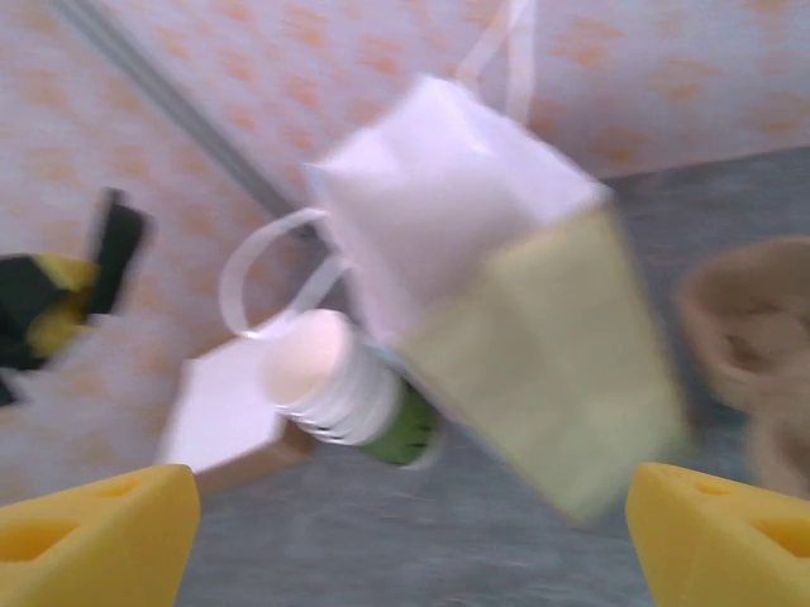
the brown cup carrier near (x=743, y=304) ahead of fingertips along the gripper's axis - 0.25 m
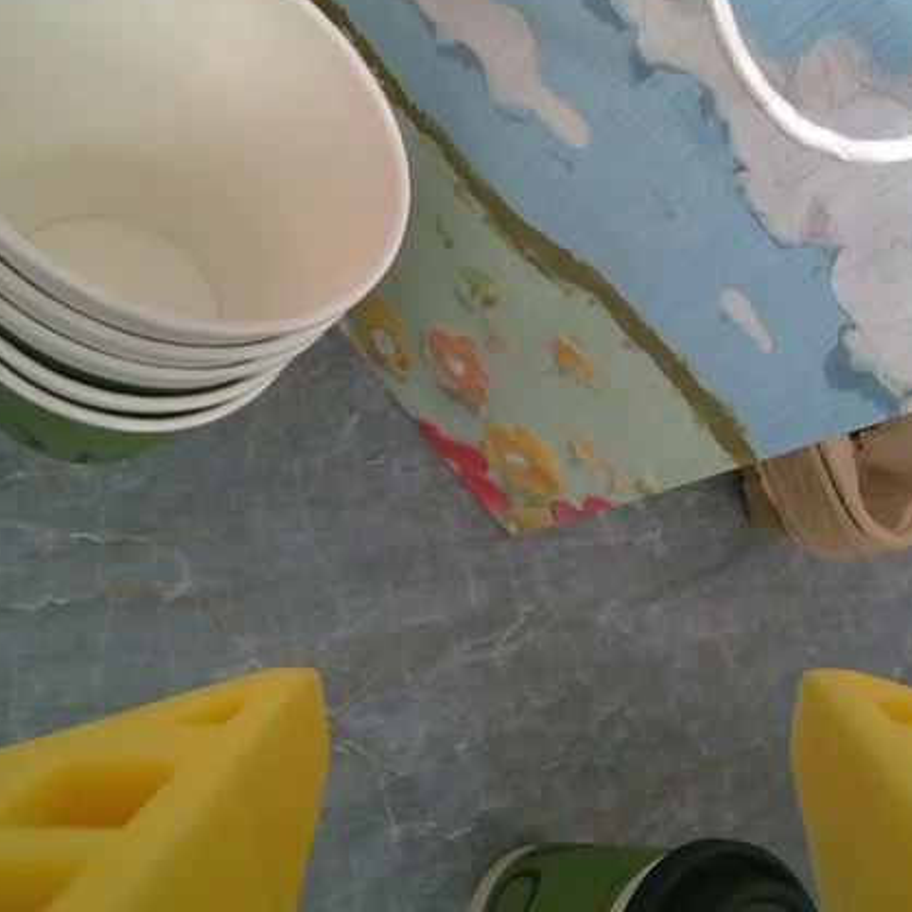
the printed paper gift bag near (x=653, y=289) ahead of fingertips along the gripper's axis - 0.17 m
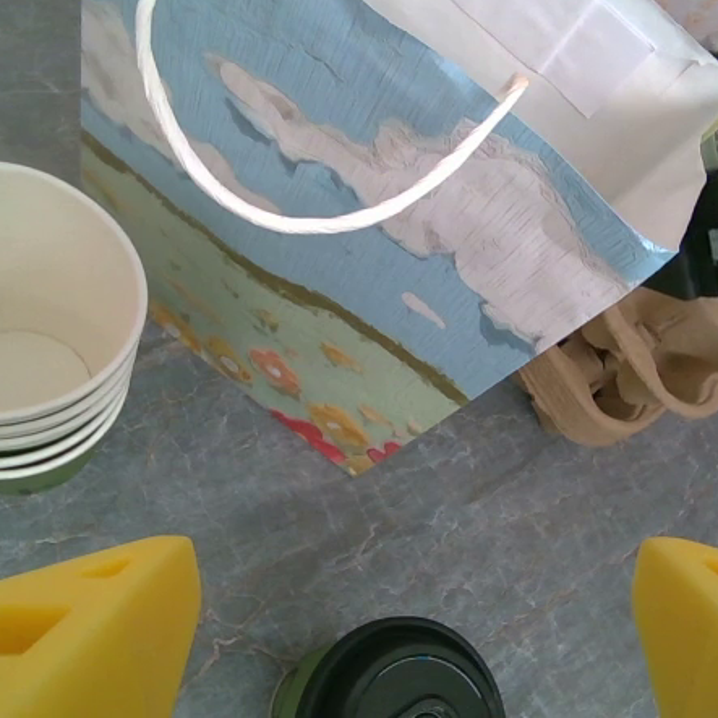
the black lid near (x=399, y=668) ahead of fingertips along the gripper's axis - 0.09 m
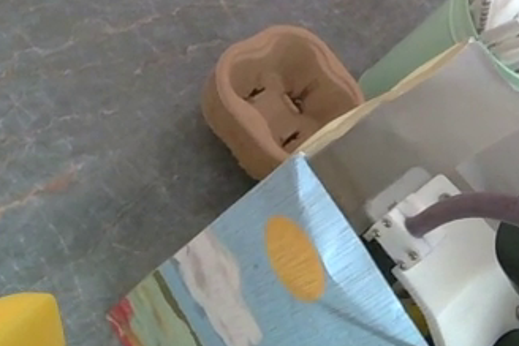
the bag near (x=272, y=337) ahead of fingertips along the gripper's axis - 0.10 m
